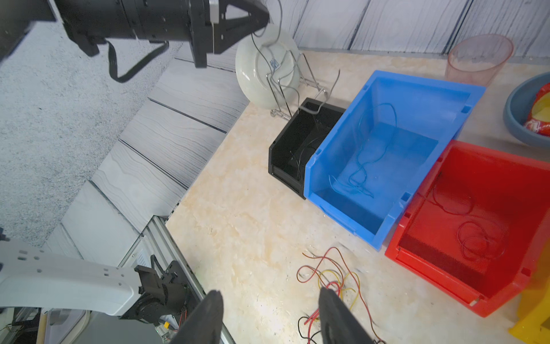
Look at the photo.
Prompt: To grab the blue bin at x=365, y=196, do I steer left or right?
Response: Right

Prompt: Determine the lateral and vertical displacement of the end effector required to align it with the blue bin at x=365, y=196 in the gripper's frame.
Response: Right by 179 millimeters and down by 99 millimeters

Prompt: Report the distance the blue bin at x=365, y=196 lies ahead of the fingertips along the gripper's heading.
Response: 260 millimeters

